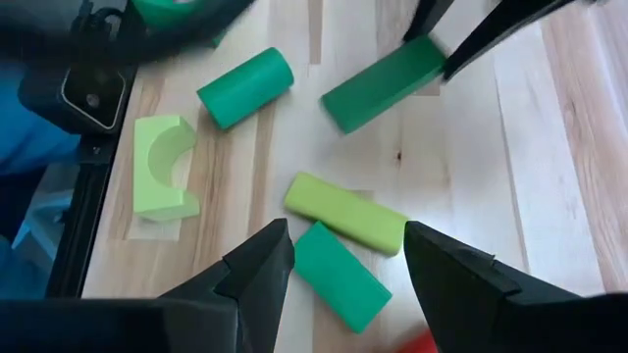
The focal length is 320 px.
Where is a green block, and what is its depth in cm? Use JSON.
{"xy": [342, 275], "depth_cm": 18.0}
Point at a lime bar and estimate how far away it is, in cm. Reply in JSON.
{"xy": [345, 221], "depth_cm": 19.1}
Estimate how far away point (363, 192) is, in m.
0.21
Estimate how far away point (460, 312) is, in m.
0.07
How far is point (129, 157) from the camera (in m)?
0.22
